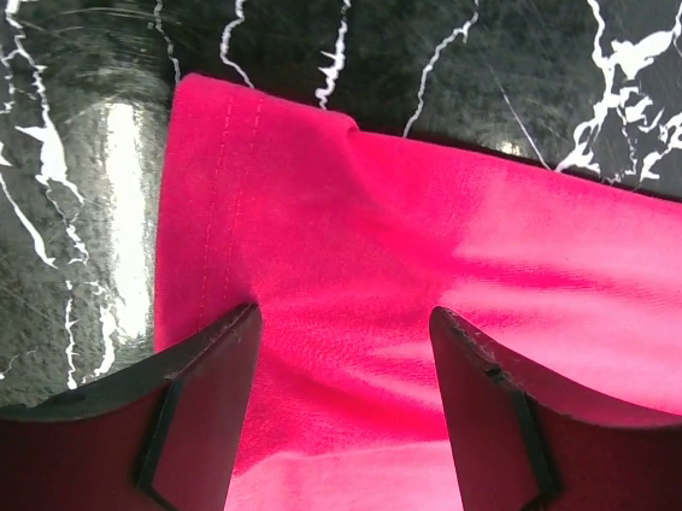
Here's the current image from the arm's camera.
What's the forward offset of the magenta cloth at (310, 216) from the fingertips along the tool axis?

0.016 meters

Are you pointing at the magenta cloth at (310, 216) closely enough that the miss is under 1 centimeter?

No

